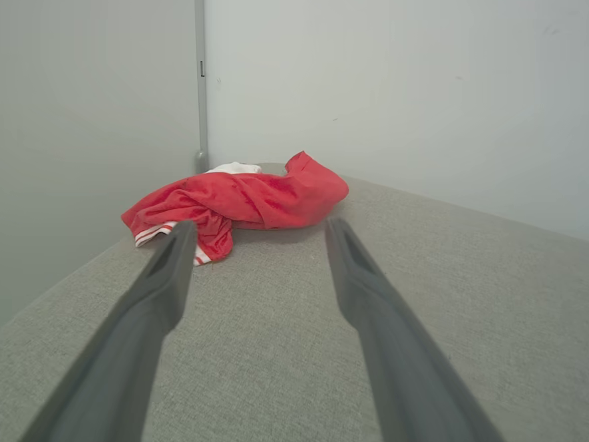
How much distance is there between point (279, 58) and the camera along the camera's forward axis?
27.37 inches

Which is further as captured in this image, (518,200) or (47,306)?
(518,200)

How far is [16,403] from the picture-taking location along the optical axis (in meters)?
0.207

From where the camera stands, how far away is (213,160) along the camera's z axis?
2.944ft

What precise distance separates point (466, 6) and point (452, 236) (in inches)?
16.14

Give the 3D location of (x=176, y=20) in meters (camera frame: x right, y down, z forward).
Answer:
(-0.252, -0.427, 0.653)

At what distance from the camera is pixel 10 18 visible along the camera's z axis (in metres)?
0.401

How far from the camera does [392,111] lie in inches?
25.57

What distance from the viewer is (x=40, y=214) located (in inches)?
20.60

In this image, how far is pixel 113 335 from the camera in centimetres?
6.4

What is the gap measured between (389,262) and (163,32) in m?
0.639

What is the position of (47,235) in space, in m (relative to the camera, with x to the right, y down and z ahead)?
(-0.437, 0.027, 0.546)

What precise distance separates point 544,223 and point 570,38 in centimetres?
31.6

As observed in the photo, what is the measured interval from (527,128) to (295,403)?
603mm

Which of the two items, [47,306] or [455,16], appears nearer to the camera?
[47,306]

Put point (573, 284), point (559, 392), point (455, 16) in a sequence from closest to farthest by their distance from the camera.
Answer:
point (559, 392)
point (573, 284)
point (455, 16)

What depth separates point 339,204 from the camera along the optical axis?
0.446 m

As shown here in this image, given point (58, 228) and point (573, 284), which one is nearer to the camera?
point (573, 284)

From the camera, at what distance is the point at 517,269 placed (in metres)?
0.355

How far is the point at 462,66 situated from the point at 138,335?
2.198 ft

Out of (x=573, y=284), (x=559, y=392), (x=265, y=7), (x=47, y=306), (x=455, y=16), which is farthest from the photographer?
(x=265, y=7)

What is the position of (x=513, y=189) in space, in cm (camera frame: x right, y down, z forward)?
(40.6, -5.9, 61.8)

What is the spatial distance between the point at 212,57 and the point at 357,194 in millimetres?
538
